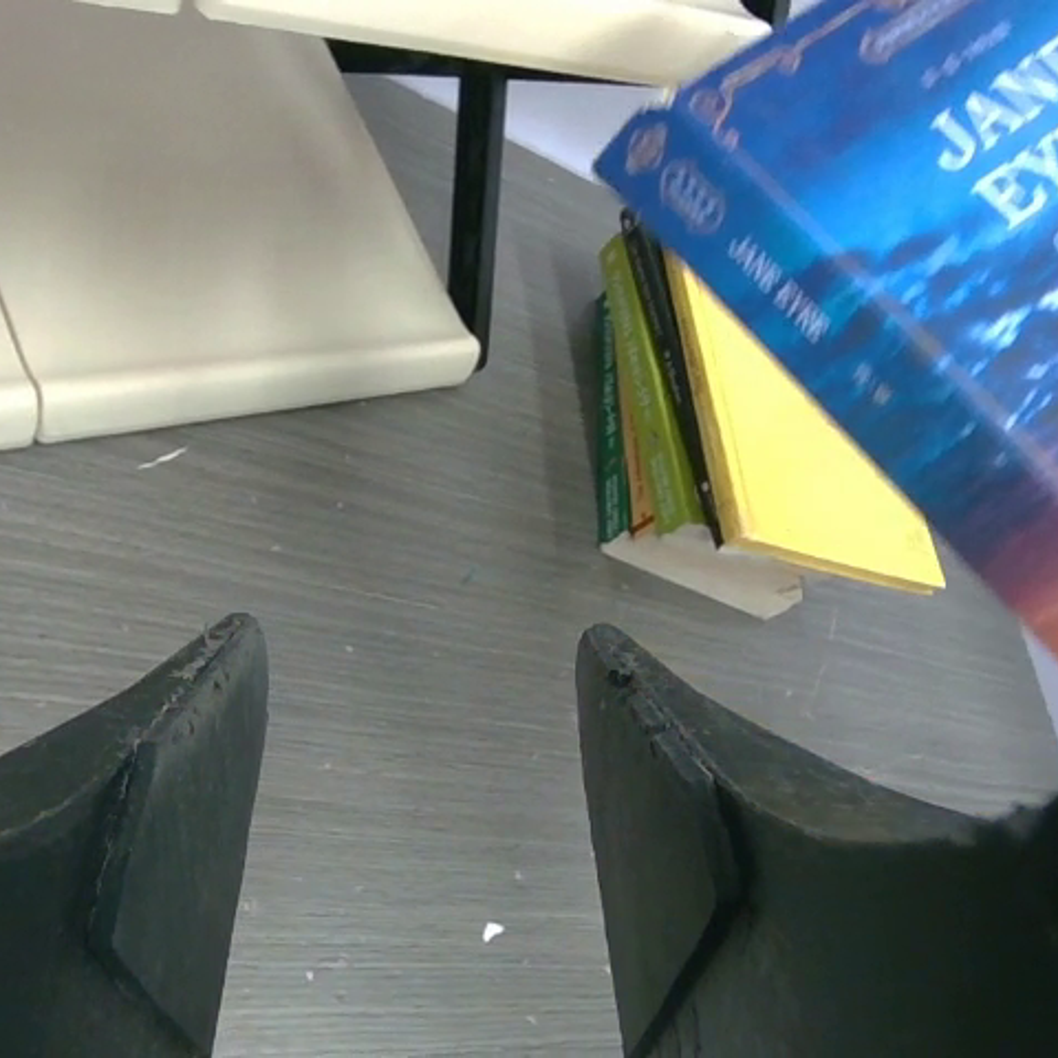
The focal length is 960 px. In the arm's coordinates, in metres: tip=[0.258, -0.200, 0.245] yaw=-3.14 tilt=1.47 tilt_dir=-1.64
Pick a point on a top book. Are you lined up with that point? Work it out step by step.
Top book: at (1015, 203)
Spot straight below the gripper: (50, 907)
Error right in the image ≈ 0.114 m
Error up in the image ≈ 0.113 m
Image right, in the arm's axes = (cos(yaw), sin(yaw)) = (cos(-3.14), sin(-3.14)) = (-1.000, -0.002)
Image up, in the arm's axes = (-sin(yaw), cos(yaw)) = (0.002, -1.000)
Move = error right * image right + error up * image up = 0.114 * (-1.000, -0.002) + 0.113 * (0.002, -1.000) = (-0.114, -0.113) m
New position = tip + move = (0.258, -0.200) + (-0.114, -0.113) = (0.144, -0.313) m
Length of the move = sqrt((-0.114)^2 + (-0.113)^2) = 0.161 m
Lined up (within 0.02 m)? 0.161 >= 0.02, so no
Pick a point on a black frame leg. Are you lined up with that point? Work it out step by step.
Black frame leg: at (477, 199)
Spot straight below the gripper: (50, 907)
Error right in the image ≈ 0.118 m
Error up in the image ≈ 0.341 m
Image right, in the arm's axes = (cos(yaw), sin(yaw)) = (cos(-3.14), sin(-3.14)) = (-1.000, -0.002)
Image up, in the arm's axes = (-sin(yaw), cos(yaw)) = (0.002, -1.000)
Move = error right * image right + error up * image up = 0.118 * (-1.000, -0.002) + 0.341 * (0.002, -1.000) = (-0.117, -0.341) m
New position = tip + move = (0.258, -0.200) + (-0.117, -0.341) = (0.141, -0.541) m
Length of the move = sqrt((-0.117)^2 + (-0.341)^2) = 0.361 m
Lined up (within 0.02 m)? 0.361 >= 0.02, so no
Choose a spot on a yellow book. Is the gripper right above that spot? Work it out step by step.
Yellow book: at (814, 508)
Spot straight below the gripper: (50, 907)
Error right in the image ≈ 0.299 m
Error up in the image ≈ 0.203 m
Image right, in the arm's axes = (cos(yaw), sin(yaw)) = (cos(-3.14), sin(-3.14)) = (-1.000, -0.002)
Image up, in the arm's axes = (-sin(yaw), cos(yaw)) = (0.002, -1.000)
Move = error right * image right + error up * image up = 0.299 * (-1.000, -0.002) + 0.203 * (0.002, -1.000) = (-0.299, -0.204) m
New position = tip + move = (0.258, -0.200) + (-0.299, -0.204) = (-0.041, -0.404) m
Length of the move = sqrt((-0.299)^2 + (-0.204)^2) = 0.362 m
Lined up (within 0.02 m)? 0.362 >= 0.02, so no
